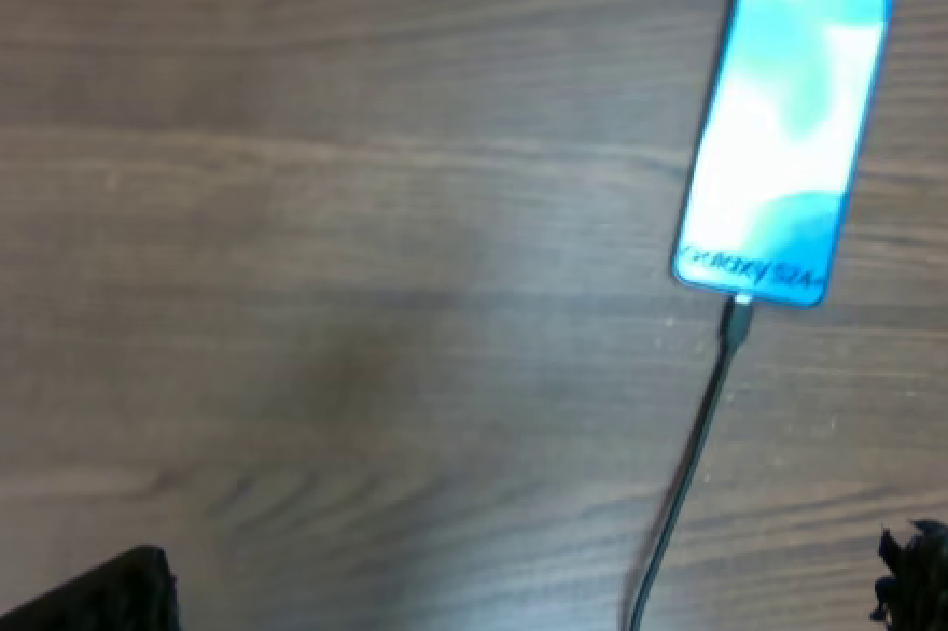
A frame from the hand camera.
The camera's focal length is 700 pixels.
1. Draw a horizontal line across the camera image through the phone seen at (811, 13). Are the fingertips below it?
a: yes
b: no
a: yes
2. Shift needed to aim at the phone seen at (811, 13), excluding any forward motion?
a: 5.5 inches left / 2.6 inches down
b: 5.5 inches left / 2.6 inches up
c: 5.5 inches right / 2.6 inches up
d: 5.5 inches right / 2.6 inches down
c: 5.5 inches right / 2.6 inches up
